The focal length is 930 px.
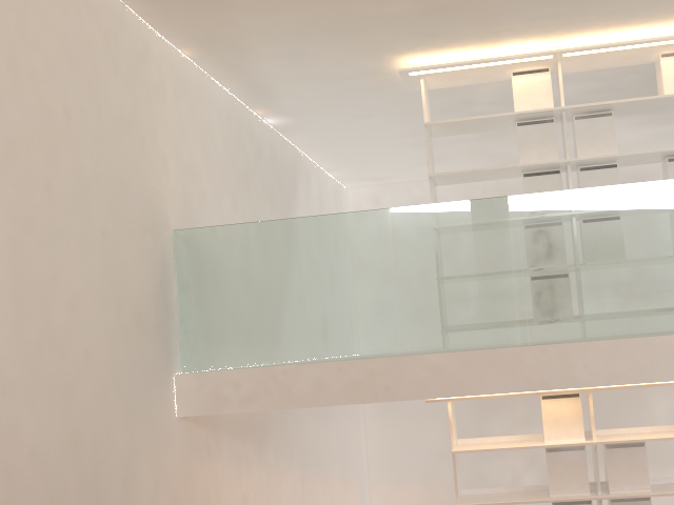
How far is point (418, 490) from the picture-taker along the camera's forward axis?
983 centimetres

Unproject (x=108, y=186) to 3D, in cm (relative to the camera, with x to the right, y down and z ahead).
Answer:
(-104, -30, 434)

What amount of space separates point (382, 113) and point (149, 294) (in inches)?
122

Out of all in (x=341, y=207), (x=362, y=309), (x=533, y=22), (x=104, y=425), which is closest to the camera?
(x=104, y=425)

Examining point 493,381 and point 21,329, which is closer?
point 21,329

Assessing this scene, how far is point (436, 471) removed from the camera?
980cm

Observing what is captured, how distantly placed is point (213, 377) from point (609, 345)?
6.56 feet

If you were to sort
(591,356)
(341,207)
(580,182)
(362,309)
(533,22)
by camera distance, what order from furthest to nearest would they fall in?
(341,207) → (580,182) → (533,22) → (362,309) → (591,356)

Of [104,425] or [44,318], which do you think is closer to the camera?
[44,318]

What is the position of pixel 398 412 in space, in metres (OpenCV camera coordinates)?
(0.66, 1.72, 9.94)

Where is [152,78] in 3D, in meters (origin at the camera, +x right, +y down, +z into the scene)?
(-0.97, -0.91, 5.01)

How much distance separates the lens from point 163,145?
507 cm

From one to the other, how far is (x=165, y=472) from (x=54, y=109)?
6.07ft

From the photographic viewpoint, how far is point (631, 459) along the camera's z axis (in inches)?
220

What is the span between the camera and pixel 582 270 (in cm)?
460

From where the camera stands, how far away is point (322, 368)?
15.5 feet

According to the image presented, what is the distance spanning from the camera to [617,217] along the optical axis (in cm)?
459

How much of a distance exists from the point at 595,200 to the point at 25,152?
2.67m

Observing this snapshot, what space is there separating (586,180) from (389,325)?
1838mm

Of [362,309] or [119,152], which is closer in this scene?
[119,152]

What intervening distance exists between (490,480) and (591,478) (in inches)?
41.1

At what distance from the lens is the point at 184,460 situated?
490cm

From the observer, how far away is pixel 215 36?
526 centimetres
